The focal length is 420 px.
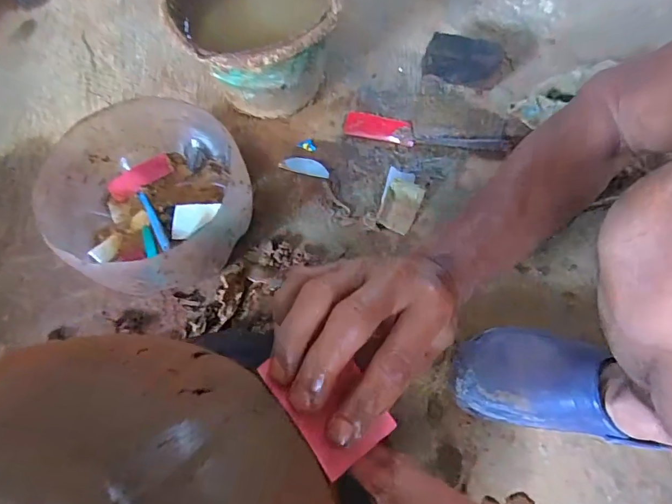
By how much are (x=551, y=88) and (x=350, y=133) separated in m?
0.310

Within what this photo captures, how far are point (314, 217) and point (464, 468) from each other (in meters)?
0.371

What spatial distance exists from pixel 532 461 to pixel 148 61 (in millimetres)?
855

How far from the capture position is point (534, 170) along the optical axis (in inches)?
13.56

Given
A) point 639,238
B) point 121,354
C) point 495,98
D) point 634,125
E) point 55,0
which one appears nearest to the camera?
point 639,238

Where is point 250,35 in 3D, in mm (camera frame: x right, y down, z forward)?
(-132, -336, 649)

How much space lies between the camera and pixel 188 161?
632mm

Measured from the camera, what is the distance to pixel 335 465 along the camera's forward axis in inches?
8.37

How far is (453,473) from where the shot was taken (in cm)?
47.3

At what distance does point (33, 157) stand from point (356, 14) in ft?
1.990

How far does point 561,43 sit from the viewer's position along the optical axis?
0.721 metres

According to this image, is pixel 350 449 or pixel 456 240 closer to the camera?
pixel 350 449

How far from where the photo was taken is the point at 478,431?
0.491 metres

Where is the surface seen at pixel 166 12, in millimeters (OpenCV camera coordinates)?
(-225, -318, 558)

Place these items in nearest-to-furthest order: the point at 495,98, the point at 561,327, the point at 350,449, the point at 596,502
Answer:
1. the point at 350,449
2. the point at 596,502
3. the point at 561,327
4. the point at 495,98

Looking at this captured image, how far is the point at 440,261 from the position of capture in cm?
31.9

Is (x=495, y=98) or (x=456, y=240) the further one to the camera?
(x=495, y=98)

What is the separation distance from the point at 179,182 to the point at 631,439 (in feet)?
2.109

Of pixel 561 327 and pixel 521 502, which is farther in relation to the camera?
pixel 561 327

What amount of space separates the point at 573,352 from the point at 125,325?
534 mm

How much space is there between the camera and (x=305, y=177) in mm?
638

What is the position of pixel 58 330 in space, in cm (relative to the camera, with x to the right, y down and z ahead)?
(-36.1, 10.2, 54.7)

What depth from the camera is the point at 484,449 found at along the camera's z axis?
0.484 meters
